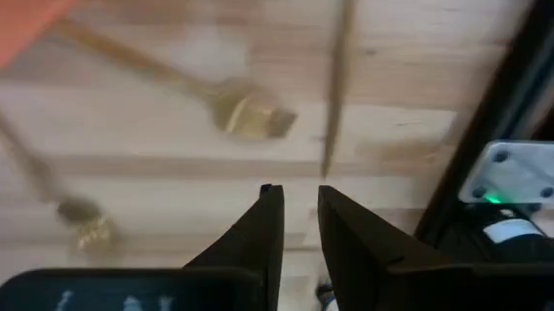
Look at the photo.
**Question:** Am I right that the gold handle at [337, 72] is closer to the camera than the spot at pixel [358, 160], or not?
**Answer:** Yep.

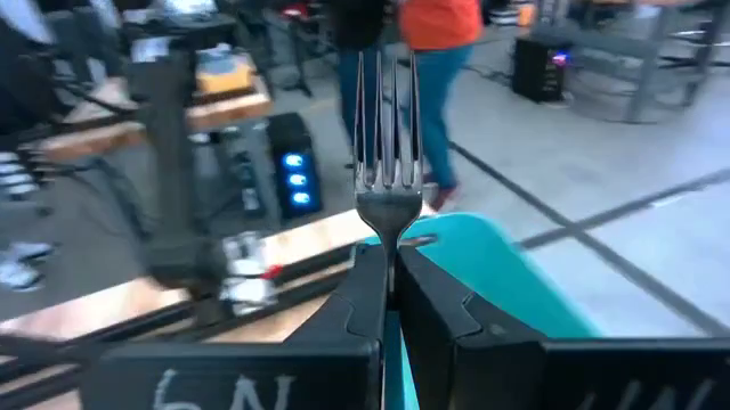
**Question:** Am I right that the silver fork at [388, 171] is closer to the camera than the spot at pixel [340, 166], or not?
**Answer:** Yep.

